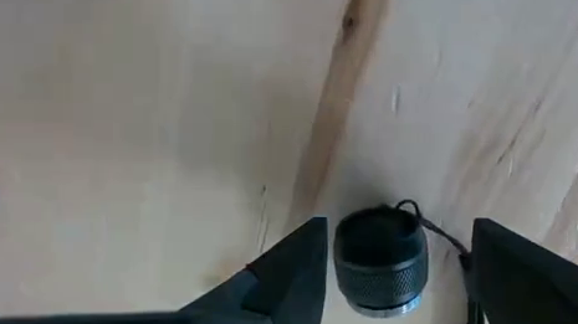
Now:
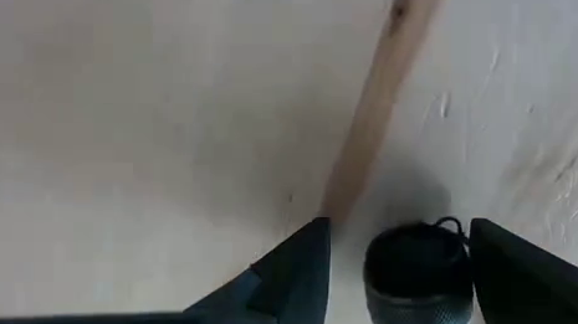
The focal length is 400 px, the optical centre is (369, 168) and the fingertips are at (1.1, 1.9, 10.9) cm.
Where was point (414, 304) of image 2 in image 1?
[373, 272]
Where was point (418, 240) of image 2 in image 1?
[382, 221]
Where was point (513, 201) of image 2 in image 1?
[462, 182]
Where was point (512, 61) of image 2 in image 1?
[451, 60]
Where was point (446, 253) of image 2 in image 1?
[406, 231]
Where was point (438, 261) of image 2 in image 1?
[398, 237]
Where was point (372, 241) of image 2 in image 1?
[340, 222]
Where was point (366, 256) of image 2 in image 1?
[335, 234]
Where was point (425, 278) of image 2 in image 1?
[387, 252]
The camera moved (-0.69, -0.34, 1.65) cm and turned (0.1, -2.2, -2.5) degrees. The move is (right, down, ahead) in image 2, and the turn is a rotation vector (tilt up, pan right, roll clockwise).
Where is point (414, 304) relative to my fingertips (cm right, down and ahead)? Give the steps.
Same point in image 1: (373, 272)
Lens distortion: small
With the camera's turn undone = (373, 272) rotated by (-0.1, 2.2, 2.5) degrees = (384, 273)
Shift in y = 273 - 304 = -31 px
Pixels from centre = 273 - 168 = 105 px
Depth = (focal length * move down - pixels from centre * move ahead) / shift = (400 * (-0.34) - 105 * 1.65) / (-31) = (-136 - 173.25) / (-31) = -309.25 / (-31) = 10.0 cm
Right of the camera = (x - centre x) * depth / focal length = (414 - 369) * 10.0 / 400 = 1.1 cm
Down from the camera = (y - centre y) * depth / focal length = (304 - 168) * 10.0 / 400 = 3.4 cm
From the fingertips = (right, down, depth) - fingertips = (1.1, 3.4, 10.0) - (1.1, 1.9, 10.9) = (0.0, 1.5, -0.9) cm
Between the fingers? maybe
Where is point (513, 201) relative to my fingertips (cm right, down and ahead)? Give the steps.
Same point in image 1: (462, 182)
Lens distortion: small
With the camera's turn undone = (462, 182) rotated by (-0.1, 2.2, 2.5) degrees = (478, 187)
Shift in x = 478 - 513 = -35 px
Pixels from centre = 478 - 369 = 109 px
Depth = (focal length * move right - pixels from centre * move ahead) / shift = (400 * (-0.69) - 109 * 1.65) / (-35) = (-276 - 179.85) / (-35) = -455.85 / (-35) = 13.0 cm
Right of the camera = (x - centre x) * depth / focal length = (513 - 369) * 13.0 / 400 = 4.7 cm
Down from the camera = (y - centre y) * depth / focal length = (201 - 168) * 13.0 / 400 = 1.1 cm
From the fingertips = (right, down, depth) - fingertips = (4.7, 1.1, 13.0) - (1.1, 1.9, 10.9) = (3.6, -0.8, 2.1) cm
Between the fingers? no
